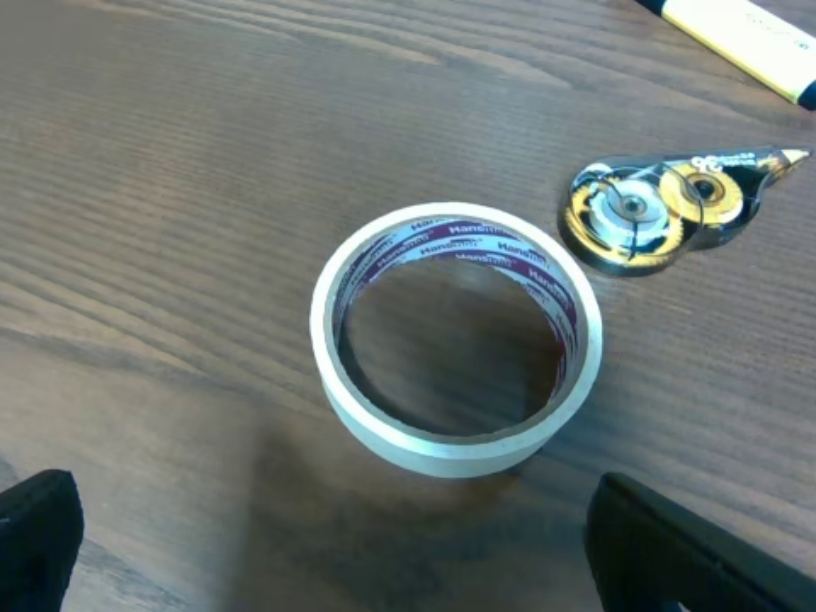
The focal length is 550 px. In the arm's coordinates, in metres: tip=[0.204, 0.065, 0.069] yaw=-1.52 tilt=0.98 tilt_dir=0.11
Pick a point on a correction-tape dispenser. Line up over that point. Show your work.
Correction-tape dispenser: pixel (665, 201)
Going straight down, the gripper lands at: (347, 552)
Gap right in the picture ~ 0.119 m
Gap up in the picture ~ 0.117 m
Picture right, in the arm's axes = (cos(yaw), sin(yaw)) = (cos(-1.52), sin(-1.52)) = (0.051, -0.999)
Picture up, in the arm's axes = (-sin(yaw), cos(yaw)) = (0.999, 0.051)
Move = gap right * picture right + gap up * picture up = 0.119 * (0.051, -0.999) + 0.117 * (0.999, 0.051) = (0.123, -0.113) m
Target = tip + move = (0.204, 0.065) + (0.123, -0.113) = (0.327, -0.048) m
Length of the move = sqrt(0.123**2 + (-0.113)**2) = 0.167 m
Already lined up (within 0.02 m)? 0.167 >= 0.02, so no
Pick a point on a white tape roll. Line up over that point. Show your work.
White tape roll: pixel (456, 340)
Going straight down, the gripper lands at: (347, 552)
Gap right in the picture ~ 0.040 m
Gap up in the picture ~ 0.069 m
Picture right, in the arm's axes = (cos(yaw), sin(yaw)) = (cos(-1.52), sin(-1.52)) = (0.051, -0.999)
Picture up, in the arm's axes = (-sin(yaw), cos(yaw)) = (0.999, 0.051)
Move = gap right * picture right + gap up * picture up = 0.040 * (0.051, -0.999) + 0.069 * (0.999, 0.051) = (0.071, -0.036) m
Target = tip + move = (0.204, 0.065) + (0.071, -0.036) = (0.275, 0.029) m
Length of the move = sqrt(0.071**2 + (-0.036)**2) = 0.080 m
Already lined up (within 0.02 m)? 0.080 >= 0.02, so no
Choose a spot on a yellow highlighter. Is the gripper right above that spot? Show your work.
Yellow highlighter: pixel (750, 34)
Going straight down, the gripper lands at: (347, 552)
Gap right in the picture ~ 0.180 m
Gap up in the picture ~ 0.206 m
Picture right, in the arm's axes = (cos(yaw), sin(yaw)) = (cos(-1.52), sin(-1.52)) = (0.051, -0.999)
Picture up, in the arm's axes = (-sin(yaw), cos(yaw)) = (0.999, 0.051)
Move = gap right * picture right + gap up * picture up = 0.180 * (0.051, -0.999) + 0.206 * (0.999, 0.051) = (0.215, -0.169) m
Target = tip + move = (0.204, 0.065) + (0.215, -0.169) = (0.419, -0.104) m
Length of the move = sqrt(0.215**2 + (-0.169)**2) = 0.273 m
Lined up (within 0.02 m)? 0.273 >= 0.02, so no
